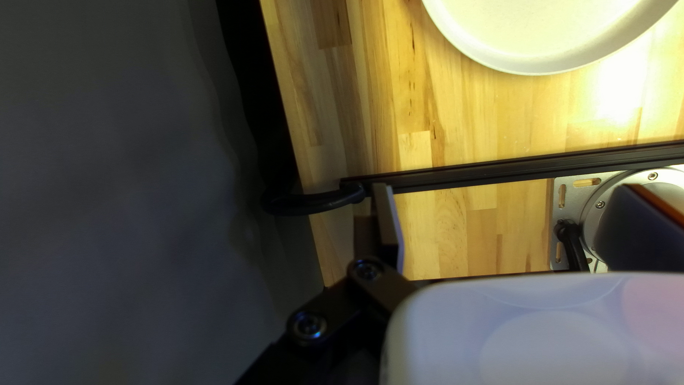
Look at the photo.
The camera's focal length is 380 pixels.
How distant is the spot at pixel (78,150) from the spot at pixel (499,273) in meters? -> 0.457 m.
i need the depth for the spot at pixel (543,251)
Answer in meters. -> 0.454 m.
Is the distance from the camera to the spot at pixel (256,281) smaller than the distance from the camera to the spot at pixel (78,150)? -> No.
